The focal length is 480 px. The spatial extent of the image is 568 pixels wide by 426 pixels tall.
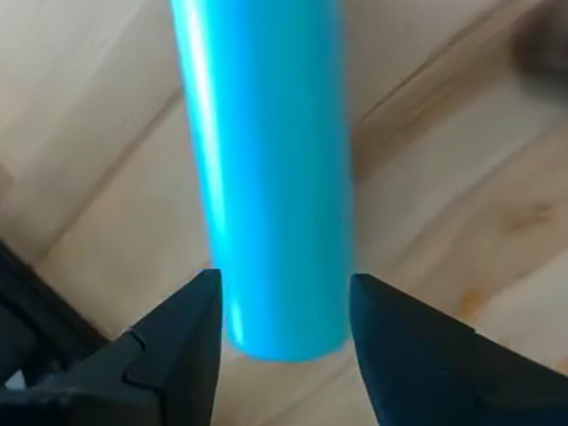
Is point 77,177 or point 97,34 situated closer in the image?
point 97,34

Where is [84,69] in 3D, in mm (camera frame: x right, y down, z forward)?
(-82, -58, 187)

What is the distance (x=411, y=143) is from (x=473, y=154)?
0.02 meters

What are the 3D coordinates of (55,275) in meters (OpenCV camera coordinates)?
(-0.115, 0.031, 0.229)

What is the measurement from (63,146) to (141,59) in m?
0.06

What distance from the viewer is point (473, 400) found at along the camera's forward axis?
62 mm

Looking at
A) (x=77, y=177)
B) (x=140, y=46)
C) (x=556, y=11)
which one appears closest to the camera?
(x=556, y=11)

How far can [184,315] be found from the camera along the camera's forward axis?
8.1 centimetres

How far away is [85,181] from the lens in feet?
0.68

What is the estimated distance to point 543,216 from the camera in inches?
6.99

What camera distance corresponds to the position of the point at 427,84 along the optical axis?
0.17 m

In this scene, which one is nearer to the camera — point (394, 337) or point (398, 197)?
point (394, 337)

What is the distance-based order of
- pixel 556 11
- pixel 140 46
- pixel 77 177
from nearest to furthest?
pixel 556 11 → pixel 140 46 → pixel 77 177

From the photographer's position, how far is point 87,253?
0.22 m

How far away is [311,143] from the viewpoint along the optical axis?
0.452 ft

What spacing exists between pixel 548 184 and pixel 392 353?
120mm

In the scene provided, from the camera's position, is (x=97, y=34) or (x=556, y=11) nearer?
(x=556, y=11)

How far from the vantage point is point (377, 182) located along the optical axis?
7.23 inches

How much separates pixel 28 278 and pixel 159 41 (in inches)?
5.23

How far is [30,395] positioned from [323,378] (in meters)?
0.20

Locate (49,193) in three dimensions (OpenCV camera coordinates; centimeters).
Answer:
(-10.9, -0.9, 21.1)

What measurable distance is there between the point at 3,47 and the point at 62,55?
2.8 centimetres

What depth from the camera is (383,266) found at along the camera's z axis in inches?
7.71
